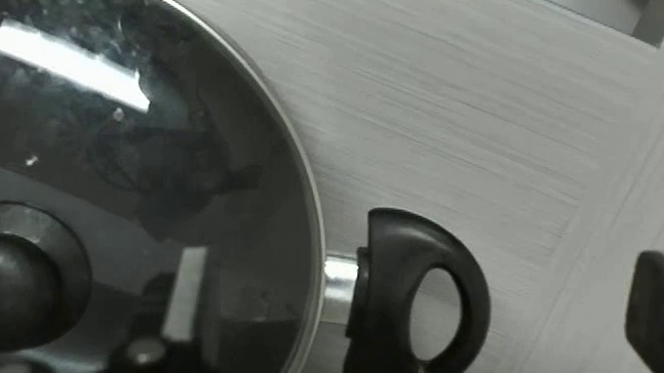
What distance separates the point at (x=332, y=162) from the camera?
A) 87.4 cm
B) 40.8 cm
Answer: B)
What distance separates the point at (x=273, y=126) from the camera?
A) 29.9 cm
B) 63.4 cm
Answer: A)
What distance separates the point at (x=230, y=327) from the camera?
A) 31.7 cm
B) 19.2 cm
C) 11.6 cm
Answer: A)
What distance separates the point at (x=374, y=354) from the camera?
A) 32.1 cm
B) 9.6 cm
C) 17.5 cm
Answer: A)
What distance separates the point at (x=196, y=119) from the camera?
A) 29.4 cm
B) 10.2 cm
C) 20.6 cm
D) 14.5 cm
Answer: A)
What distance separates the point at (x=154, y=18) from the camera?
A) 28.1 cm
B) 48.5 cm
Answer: A)
